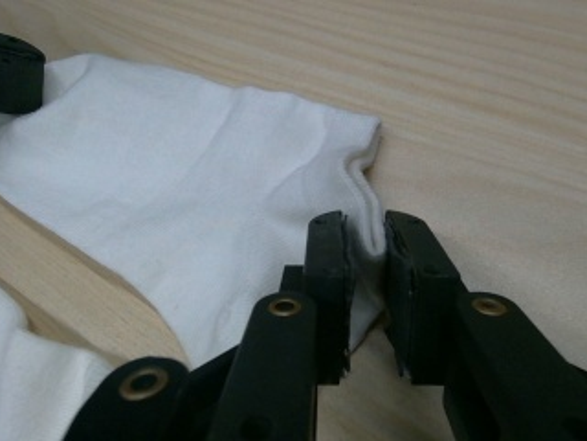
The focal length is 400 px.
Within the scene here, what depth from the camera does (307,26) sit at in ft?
0.547

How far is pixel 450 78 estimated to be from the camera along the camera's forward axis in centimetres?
13.7

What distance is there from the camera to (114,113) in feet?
0.520

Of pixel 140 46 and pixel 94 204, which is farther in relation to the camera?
pixel 140 46

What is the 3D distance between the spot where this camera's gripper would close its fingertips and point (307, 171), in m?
0.025

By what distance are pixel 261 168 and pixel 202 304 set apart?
0.045 metres

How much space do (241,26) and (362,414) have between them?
0.525 feet

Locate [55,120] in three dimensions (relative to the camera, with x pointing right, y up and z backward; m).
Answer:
(-0.092, 0.039, -0.164)

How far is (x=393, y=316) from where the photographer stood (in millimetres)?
83

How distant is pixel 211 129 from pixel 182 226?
0.043m

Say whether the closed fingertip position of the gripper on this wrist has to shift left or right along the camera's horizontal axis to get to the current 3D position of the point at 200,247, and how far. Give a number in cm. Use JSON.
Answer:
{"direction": "left", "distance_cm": 4.4}

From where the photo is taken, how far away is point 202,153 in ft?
0.448

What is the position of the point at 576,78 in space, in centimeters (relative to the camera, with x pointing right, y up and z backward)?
(9.5, 4.8, -12.5)

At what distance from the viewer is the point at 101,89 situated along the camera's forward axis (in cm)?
16.8

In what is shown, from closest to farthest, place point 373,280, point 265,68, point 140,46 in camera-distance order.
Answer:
1. point 373,280
2. point 265,68
3. point 140,46

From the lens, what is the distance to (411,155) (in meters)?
0.127

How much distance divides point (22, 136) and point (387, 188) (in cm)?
14.3

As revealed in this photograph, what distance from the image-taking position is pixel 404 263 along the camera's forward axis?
7.5 cm

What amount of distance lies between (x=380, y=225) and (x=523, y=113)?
7.1 centimetres

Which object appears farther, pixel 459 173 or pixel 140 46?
pixel 140 46

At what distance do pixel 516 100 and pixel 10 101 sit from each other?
0.617 feet

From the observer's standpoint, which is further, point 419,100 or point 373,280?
point 419,100

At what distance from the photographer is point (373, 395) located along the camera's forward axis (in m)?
0.098

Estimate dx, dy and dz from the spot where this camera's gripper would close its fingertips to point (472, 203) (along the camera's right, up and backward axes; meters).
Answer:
(0.034, 0.012, -0.003)

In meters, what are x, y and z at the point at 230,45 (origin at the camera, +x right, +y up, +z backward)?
(-0.027, 0.075, -0.173)

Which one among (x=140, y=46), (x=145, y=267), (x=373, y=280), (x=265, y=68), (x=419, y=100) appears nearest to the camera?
(x=373, y=280)

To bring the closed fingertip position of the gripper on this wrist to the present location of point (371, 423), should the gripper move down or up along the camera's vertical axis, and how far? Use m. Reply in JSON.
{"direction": "down", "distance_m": 0.043}
